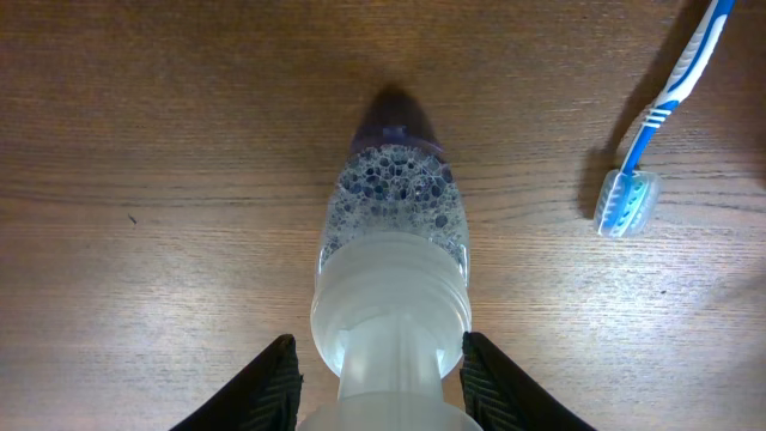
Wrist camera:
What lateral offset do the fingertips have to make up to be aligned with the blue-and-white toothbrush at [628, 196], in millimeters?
Roughly 124 mm to the right for the blue-and-white toothbrush at [628, 196].
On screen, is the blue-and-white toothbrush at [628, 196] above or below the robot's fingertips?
The blue-and-white toothbrush at [628, 196] appears above the robot's fingertips in the 2D image.
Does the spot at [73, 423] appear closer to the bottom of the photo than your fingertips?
Yes.
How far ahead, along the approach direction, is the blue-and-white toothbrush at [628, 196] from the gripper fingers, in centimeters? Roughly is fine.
Around 11 cm to go.
